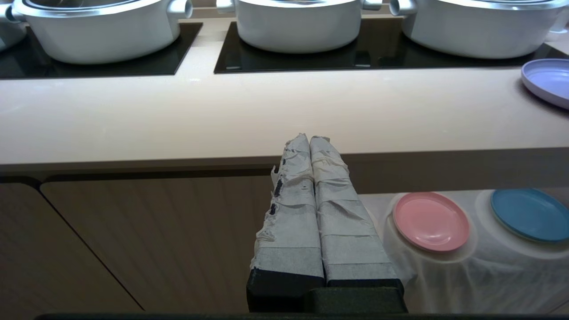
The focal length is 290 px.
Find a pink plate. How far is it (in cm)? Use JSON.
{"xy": [430, 221], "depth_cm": 81.7}
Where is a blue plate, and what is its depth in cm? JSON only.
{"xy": [529, 214], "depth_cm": 82.4}
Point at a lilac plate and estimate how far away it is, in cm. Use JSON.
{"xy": [549, 80], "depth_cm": 56.9}
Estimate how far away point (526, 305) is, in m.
0.82
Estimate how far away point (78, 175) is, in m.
0.45
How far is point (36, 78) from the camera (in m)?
0.63
